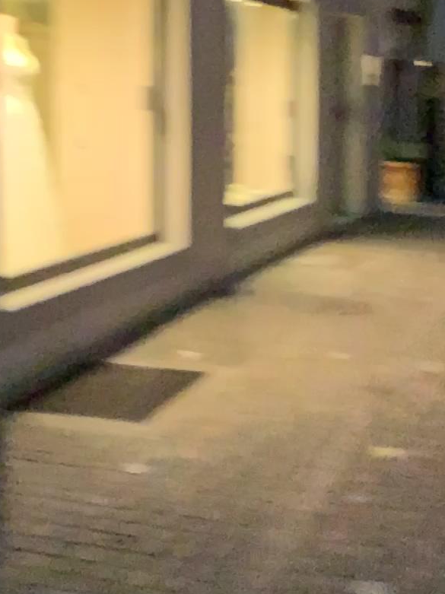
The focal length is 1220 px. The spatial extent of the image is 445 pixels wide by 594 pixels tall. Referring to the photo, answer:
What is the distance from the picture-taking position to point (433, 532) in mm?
3664

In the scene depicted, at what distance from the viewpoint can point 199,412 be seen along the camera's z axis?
499 centimetres

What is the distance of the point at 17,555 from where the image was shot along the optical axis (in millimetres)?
3490

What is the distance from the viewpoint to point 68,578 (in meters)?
3.35

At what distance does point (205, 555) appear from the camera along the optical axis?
352 centimetres
